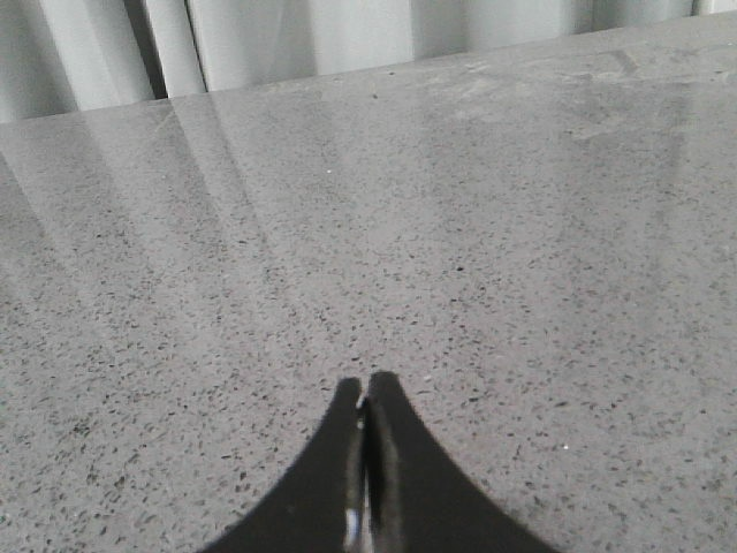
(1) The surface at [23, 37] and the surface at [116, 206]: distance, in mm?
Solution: Roughly 374 millimetres.
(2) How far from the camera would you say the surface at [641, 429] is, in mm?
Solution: Roughly 177 millimetres.
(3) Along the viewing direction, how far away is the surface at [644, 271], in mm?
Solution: Roughly 243 millimetres.
